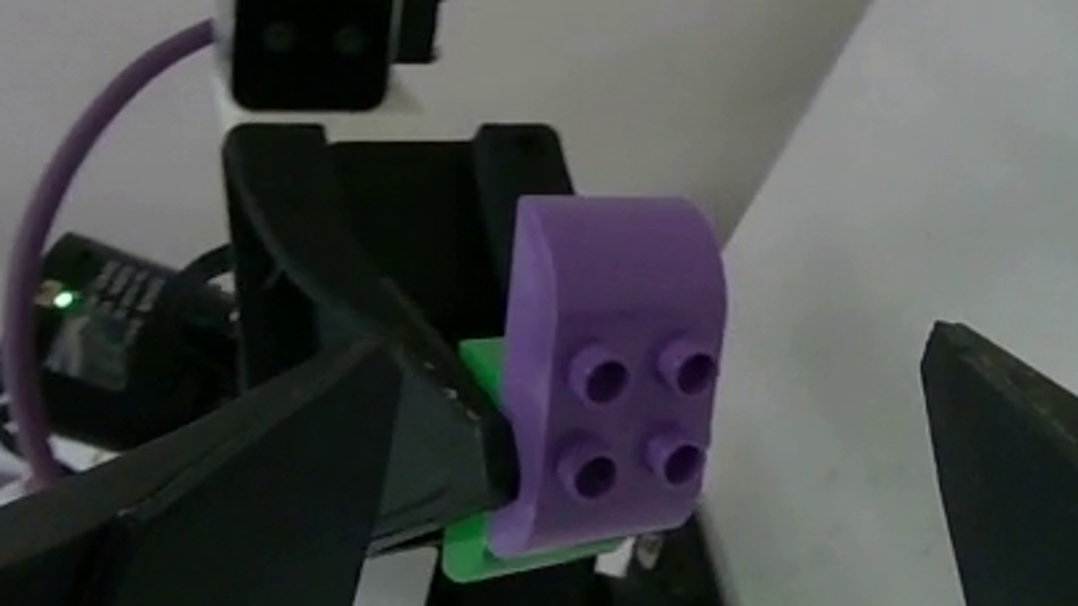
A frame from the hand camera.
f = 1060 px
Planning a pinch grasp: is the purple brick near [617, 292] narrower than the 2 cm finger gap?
No.
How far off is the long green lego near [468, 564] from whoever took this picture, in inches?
7.5 in.
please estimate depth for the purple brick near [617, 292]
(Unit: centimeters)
16.2 cm.
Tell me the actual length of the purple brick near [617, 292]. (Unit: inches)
2.2 in.
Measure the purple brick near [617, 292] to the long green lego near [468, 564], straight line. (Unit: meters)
0.065 m.
